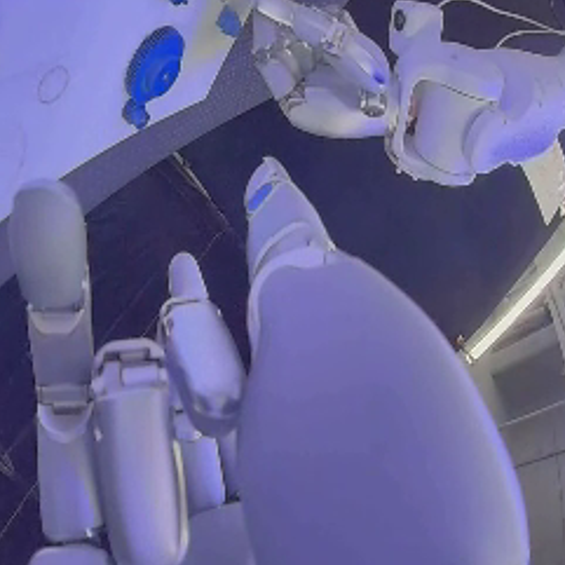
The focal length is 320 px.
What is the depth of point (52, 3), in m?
0.113
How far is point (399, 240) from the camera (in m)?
1.097
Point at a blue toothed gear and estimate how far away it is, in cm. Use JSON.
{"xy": [155, 64], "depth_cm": 22.2}
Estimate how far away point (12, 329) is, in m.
0.606
